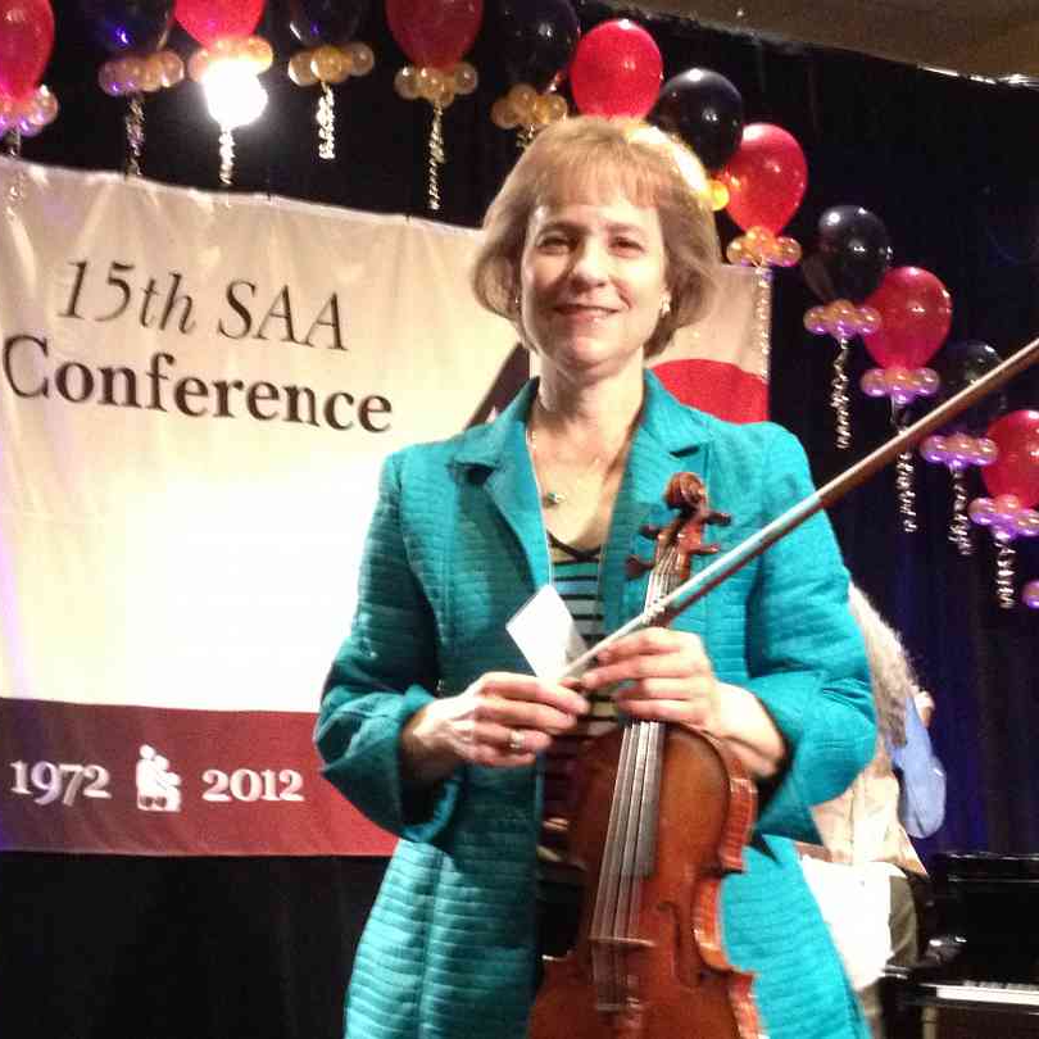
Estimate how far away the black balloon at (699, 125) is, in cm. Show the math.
Opposite edges: (666, 80), (739, 146)
Real span: about 23.3 cm
Apparent span = sqrt((739 - 666)^2 + (146 - 80)^2) = 98 px
Focal length: about 1670 px
Distance from the camera = focal length * real span / apparent span = 1670 * 23.3 / 98 = 397.1 cm
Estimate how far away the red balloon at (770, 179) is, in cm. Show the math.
Opposite edges: (770, 123), (770, 233)
Real span: about 27.6 cm
Apparent span = 233 - 123 = 110 px
Distance from the camera = focal length * real span / apparent span = 1670 * 27.6 / 110 = 419.0 cm
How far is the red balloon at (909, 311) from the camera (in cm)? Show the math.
Opposite edges: (908, 266), (908, 369)
Real span: about 28.0 cm
Apparent span = 369 - 266 = 103 px
Distance from the camera = focal length * real span / apparent span = 1670 * 28.0 / 103 = 454.0 cm
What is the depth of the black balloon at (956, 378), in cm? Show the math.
Opposite edges: (972, 340), (972, 436)
Real span: about 26.7 cm
Apparent span = 436 - 340 = 96 px
Distance from the camera = focal length * real span / apparent span = 1670 * 26.7 / 96 = 464.5 cm
